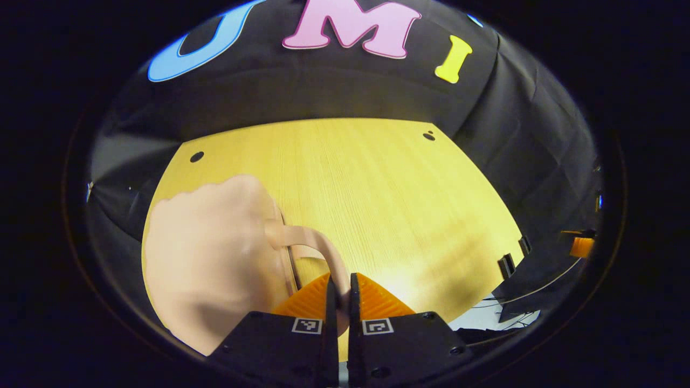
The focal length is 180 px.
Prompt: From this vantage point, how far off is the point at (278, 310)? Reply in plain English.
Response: About 8.0 centimetres.

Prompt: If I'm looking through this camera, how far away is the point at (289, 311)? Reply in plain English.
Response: It's 8.0 centimetres away.

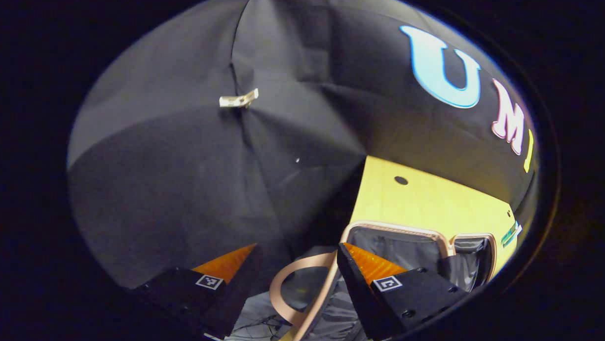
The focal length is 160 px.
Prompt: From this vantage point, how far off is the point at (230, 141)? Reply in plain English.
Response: About 34.7 centimetres.

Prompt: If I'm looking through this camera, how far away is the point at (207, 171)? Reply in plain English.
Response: It's 31.3 centimetres away.

